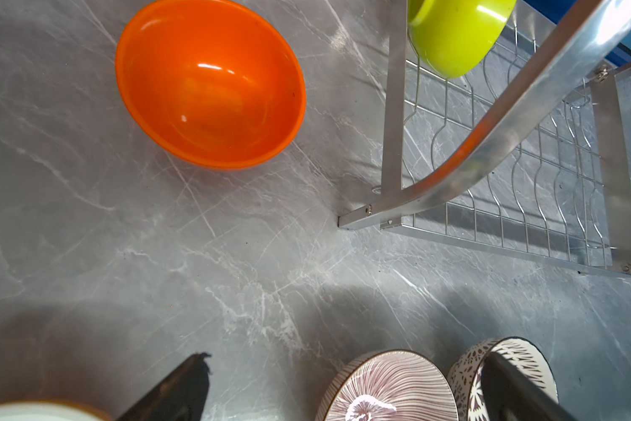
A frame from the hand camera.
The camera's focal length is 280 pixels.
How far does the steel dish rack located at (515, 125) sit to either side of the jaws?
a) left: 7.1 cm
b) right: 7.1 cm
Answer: b)
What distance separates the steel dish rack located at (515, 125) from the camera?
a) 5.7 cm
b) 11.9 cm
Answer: b)
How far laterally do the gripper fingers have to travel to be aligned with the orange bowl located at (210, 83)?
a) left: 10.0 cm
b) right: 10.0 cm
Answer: a)
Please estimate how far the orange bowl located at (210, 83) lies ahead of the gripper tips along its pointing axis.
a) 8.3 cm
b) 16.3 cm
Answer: b)
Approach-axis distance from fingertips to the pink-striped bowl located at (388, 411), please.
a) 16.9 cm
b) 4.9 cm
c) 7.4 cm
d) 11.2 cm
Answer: c)
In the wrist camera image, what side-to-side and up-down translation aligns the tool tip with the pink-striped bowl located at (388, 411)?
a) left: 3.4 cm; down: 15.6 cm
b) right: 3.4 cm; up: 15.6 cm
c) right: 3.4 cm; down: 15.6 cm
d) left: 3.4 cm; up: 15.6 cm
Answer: c)
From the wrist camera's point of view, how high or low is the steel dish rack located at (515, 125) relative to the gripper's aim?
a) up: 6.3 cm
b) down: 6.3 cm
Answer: a)
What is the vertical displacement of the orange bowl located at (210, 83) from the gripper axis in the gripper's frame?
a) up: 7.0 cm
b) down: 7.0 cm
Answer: a)
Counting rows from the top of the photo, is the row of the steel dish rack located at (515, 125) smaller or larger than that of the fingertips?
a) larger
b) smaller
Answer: b)
